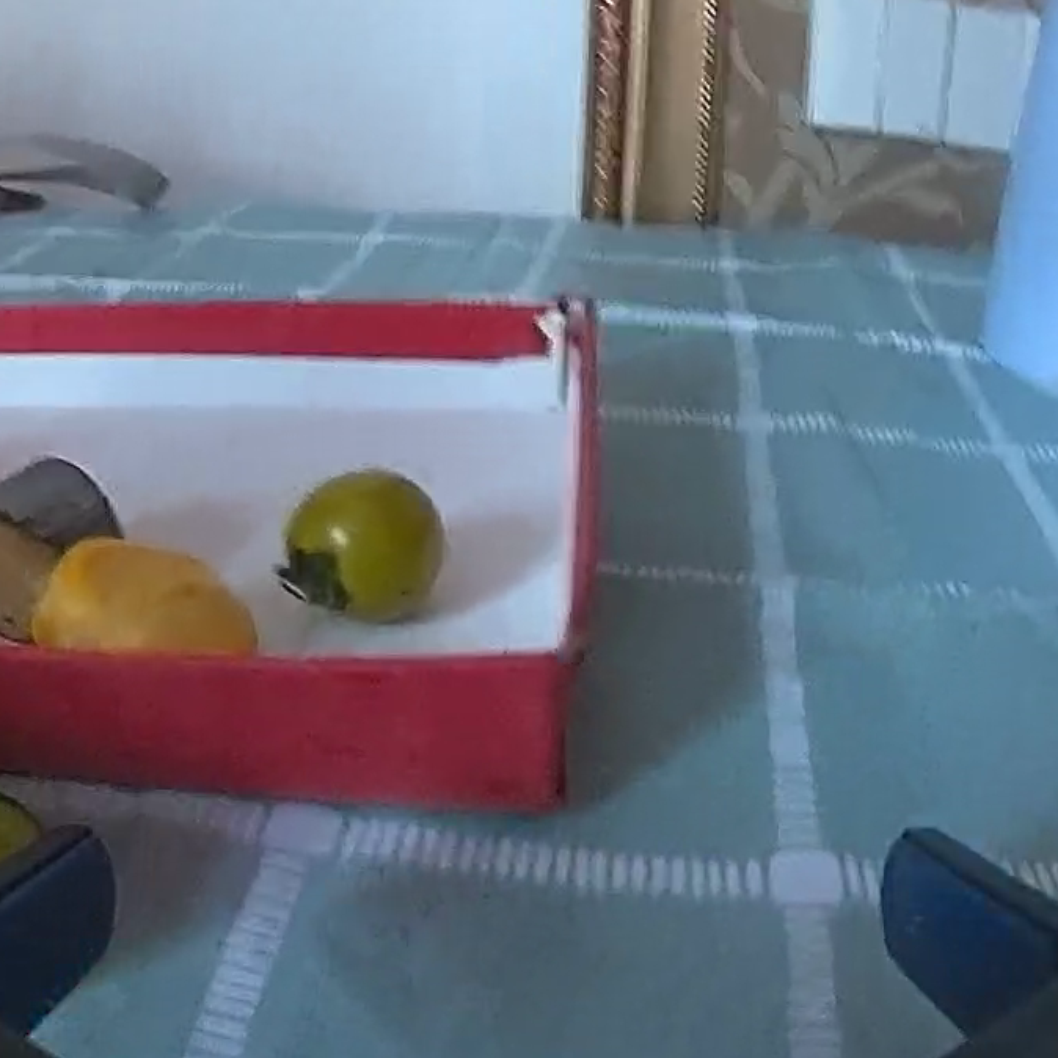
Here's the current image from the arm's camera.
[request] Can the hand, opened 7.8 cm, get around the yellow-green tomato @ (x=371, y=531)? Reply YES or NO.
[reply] YES
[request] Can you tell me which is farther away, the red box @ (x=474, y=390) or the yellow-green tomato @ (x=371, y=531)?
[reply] the red box
